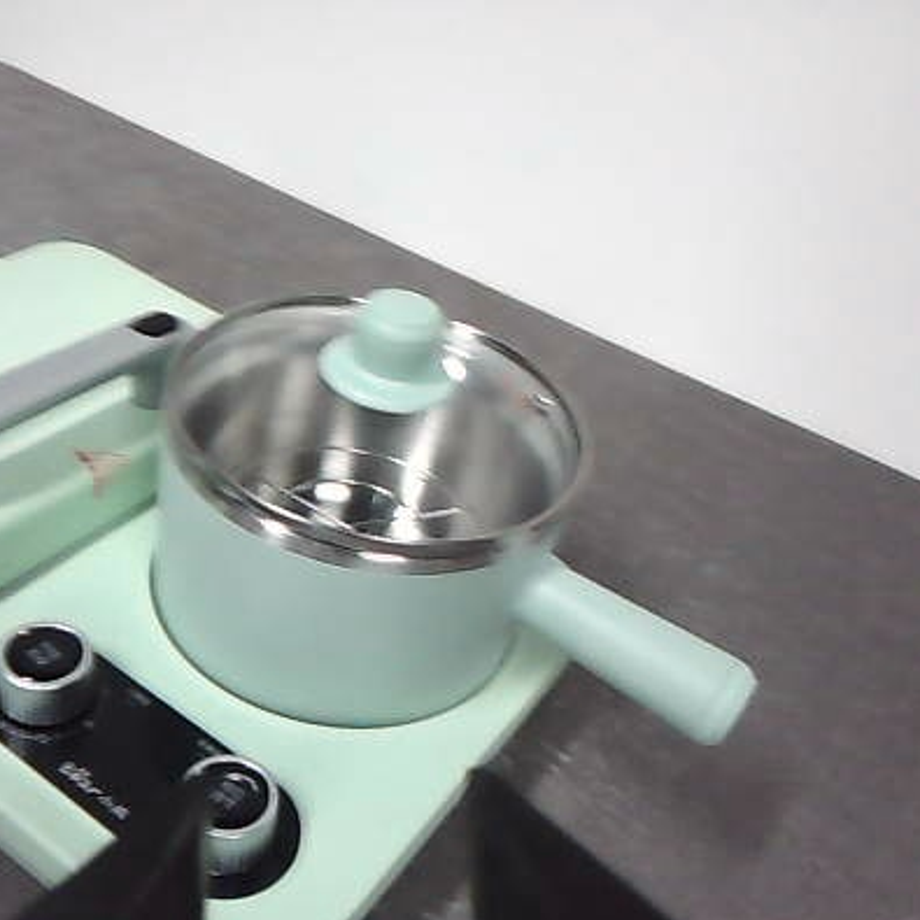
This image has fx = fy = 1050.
Estimate the left/right move needed to align the gripper with the chrome handle at (138, 348).
=> Roughly 81 mm left.
How far do I need to slide sideways to line up with the lid at (406, 408)?
=> Should be 24 mm right.
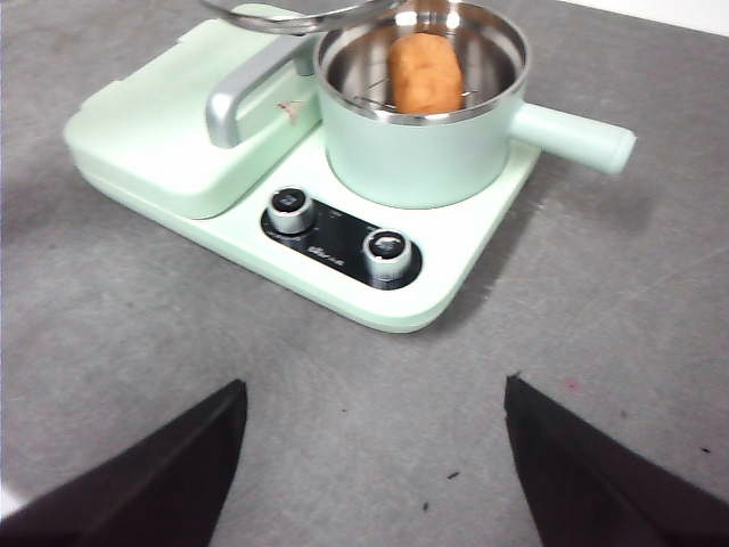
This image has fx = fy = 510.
Estimate the left/right move needed to align the gripper with the potato at (426, 76).
=> Roughly 37 mm right.
How far do I need to slide sideways to line up with the chrome handle at (234, 88)?
=> Should be 104 mm left.
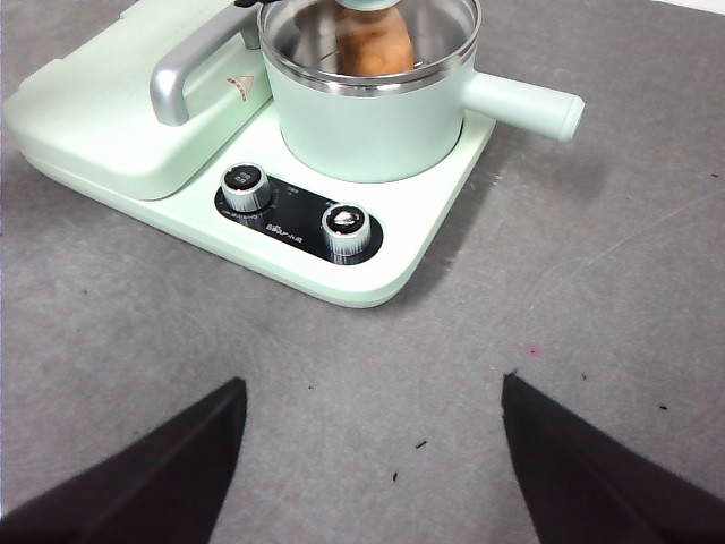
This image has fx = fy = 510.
Estimate the left/right move needed to align the gripper with the chrome handle at (172, 70).
=> Roughly 141 mm left.
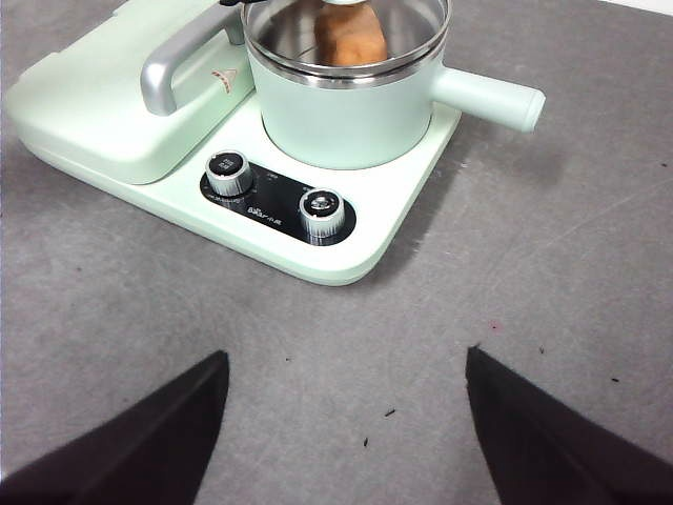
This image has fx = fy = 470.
Estimate the left/right move needed to align the gripper with the chrome handle at (162, 63).
=> Roughly 139 mm left.
